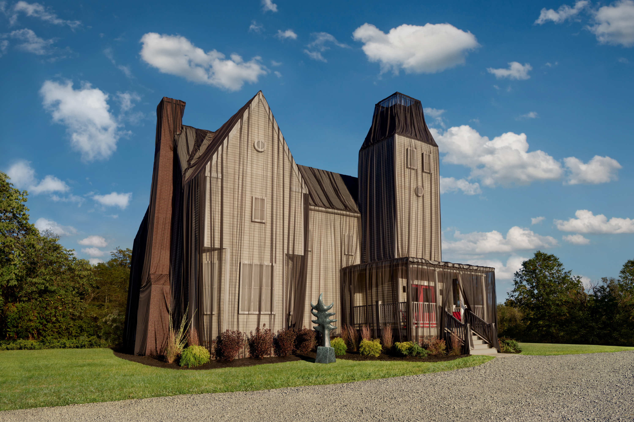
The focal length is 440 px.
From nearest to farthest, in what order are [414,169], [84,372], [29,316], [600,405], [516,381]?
1. [600,405]
2. [516,381]
3. [84,372]
4. [414,169]
5. [29,316]

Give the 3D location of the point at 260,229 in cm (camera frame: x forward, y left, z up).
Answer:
(1762, 226, -72)

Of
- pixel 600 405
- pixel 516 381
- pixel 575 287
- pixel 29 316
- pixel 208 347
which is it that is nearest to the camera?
pixel 600 405

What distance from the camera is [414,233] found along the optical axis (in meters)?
21.6

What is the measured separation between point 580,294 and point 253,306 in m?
28.2

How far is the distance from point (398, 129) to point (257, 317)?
458 inches

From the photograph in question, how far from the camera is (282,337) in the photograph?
650 inches

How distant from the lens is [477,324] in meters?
17.7

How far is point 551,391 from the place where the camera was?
9008 mm

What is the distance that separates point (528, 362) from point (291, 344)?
797cm

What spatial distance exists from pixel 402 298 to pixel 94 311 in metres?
30.5

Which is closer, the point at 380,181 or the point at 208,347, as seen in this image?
the point at 208,347

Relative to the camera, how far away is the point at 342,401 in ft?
27.2

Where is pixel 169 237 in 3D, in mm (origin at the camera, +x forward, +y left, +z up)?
(19094, 6362, -1160)

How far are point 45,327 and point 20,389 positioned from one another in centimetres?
1972

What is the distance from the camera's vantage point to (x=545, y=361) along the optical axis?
13.2m

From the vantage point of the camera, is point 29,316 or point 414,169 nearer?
point 414,169

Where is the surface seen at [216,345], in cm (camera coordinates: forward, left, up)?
(1565, 355, -474)

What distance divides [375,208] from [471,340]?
8174 millimetres

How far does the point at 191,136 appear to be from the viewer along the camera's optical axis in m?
20.7

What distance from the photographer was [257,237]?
17.5 metres

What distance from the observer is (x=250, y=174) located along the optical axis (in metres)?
18.0

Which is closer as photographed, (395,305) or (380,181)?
(395,305)
